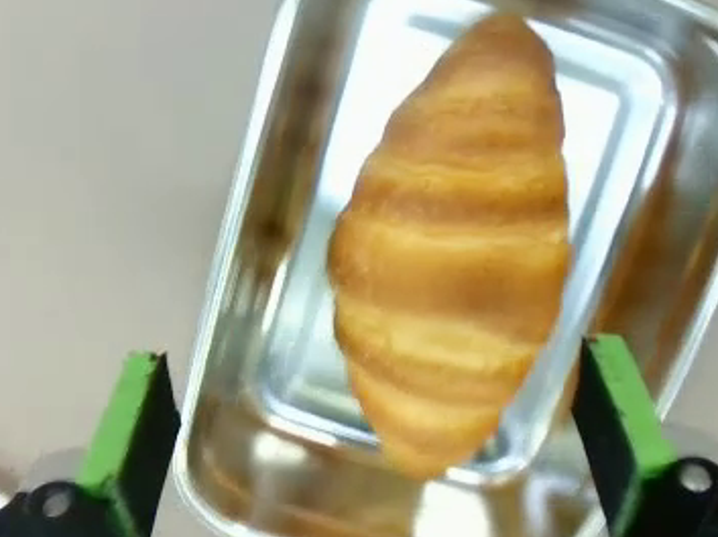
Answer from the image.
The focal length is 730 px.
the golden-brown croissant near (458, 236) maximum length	12.1 centimeters
